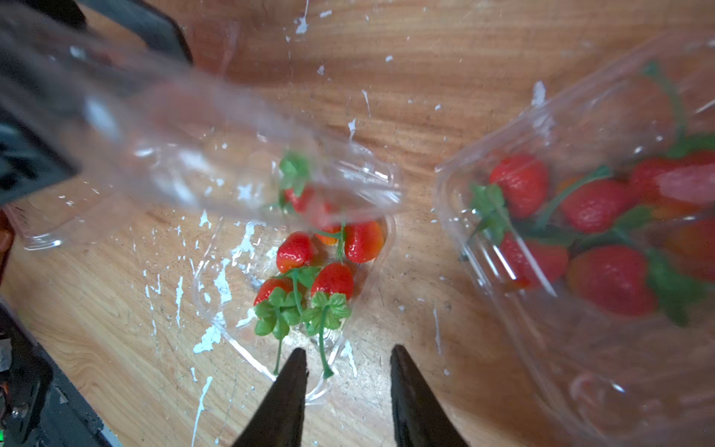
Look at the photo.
1. I need to center on the red strawberry at <520, 174>. Shift left or right? Tell me briefly.
Right.
2. I need to center on the container at <624, 373>. Shift left or right? Tell me briefly.
Right.
3. How far should the end effector advance along its axis to be level with the red strawberry at <520, 174>? Use metres. Tell me briefly.
0.057 m from the fingertips.
